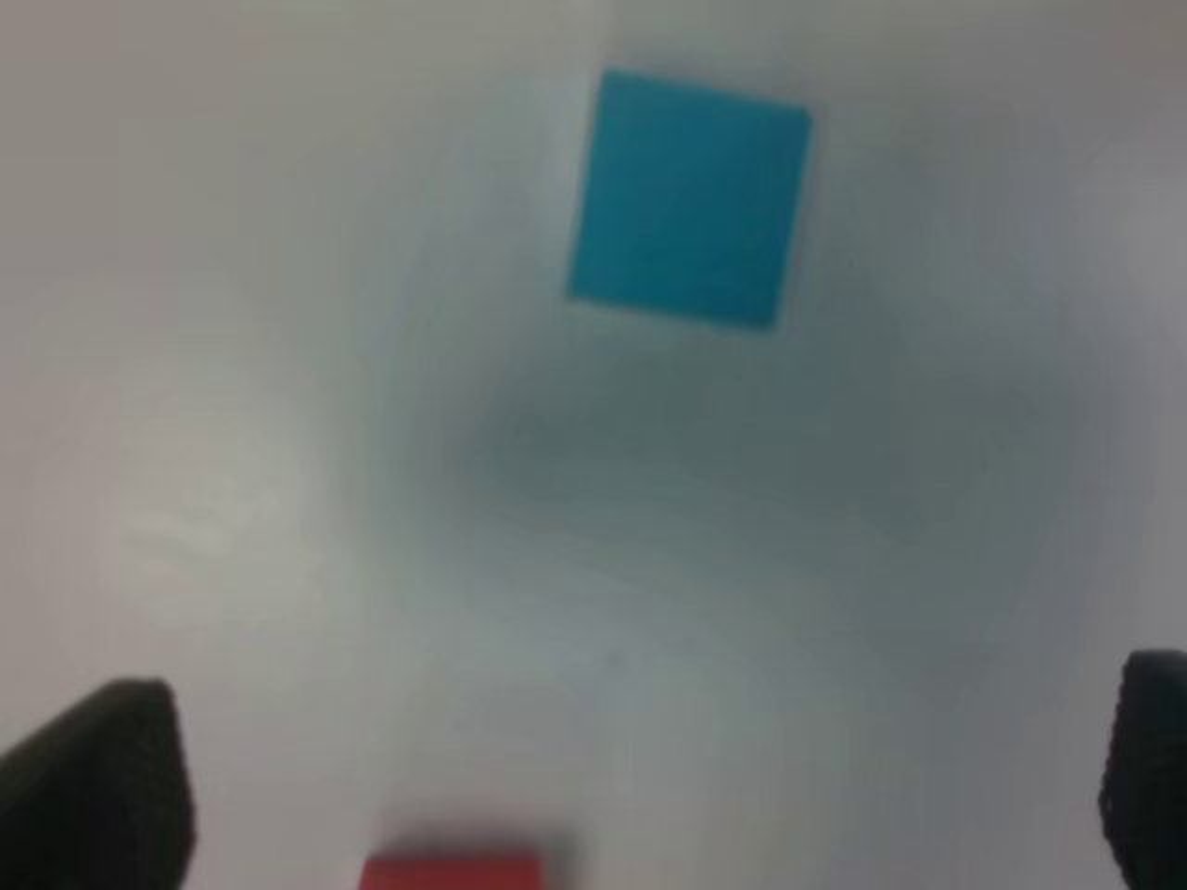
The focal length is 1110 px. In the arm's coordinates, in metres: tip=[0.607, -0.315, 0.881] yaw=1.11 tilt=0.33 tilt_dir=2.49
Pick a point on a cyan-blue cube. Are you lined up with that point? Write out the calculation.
Cyan-blue cube: pixel (694, 180)
Going straight down, the gripper lands at: (570, 549)
Gap right in the picture ≈ 0.021 m
Gap up in the picture ≈ 0.074 m
Picture right, in the arm's axes = (cos(yaw), sin(yaw)) = (cos(1.11), sin(1.11)) = (0.445, 0.896)
Picture up, in the arm's axes = (-sin(yaw), cos(yaw)) = (-0.896, 0.445)
Move = gap right × picture right + gap up × picture up = 0.021 × (0.445, 0.896) + 0.074 × (-0.896, 0.445) = (-0.057, 0.052) m
Target = tip + move = (0.607, -0.315) + (-0.057, 0.052) = (0.550, -0.263) m
Distance to move = √((-0.057)² + 0.052²) = 0.077 m
Lined up (within 0.02 m)? 0.077 ≥ 0.02, so no
